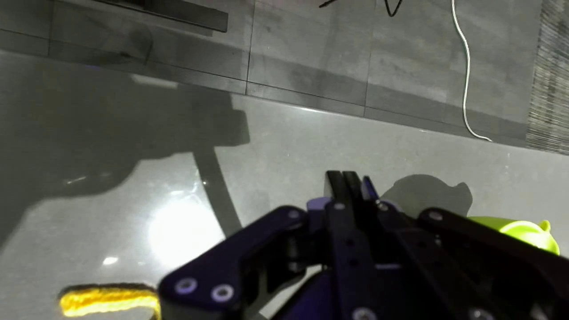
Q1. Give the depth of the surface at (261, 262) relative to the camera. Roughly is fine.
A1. The distance from the camera to the surface at (261, 262) is 0.1 metres.

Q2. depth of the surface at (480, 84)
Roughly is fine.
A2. Seen from the camera, the surface at (480, 84) lies at a depth of 2.1 metres.

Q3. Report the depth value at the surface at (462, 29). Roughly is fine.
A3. The surface at (462, 29) sits 1.9 metres from the camera.

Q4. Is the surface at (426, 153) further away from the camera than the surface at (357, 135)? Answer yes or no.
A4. Yes.

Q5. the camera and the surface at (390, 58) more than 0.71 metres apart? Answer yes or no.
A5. Yes.

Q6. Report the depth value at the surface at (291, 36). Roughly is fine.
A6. The surface at (291, 36) has a depth from the camera of 1.3 metres.

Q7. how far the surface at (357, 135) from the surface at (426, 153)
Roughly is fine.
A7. The vector from the surface at (357, 135) to the surface at (426, 153) has a length of 0.1 metres.

